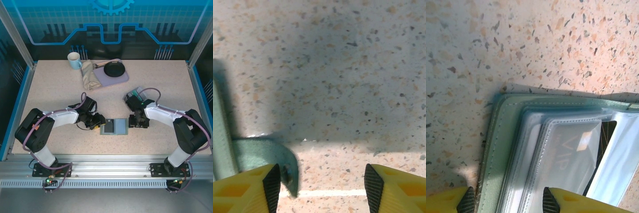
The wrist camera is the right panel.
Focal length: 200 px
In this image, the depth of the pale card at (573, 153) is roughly 101 millimeters.
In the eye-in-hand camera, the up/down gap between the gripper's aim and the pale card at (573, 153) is 13 millimeters up.
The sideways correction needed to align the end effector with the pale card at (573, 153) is 33 millimeters to the right.
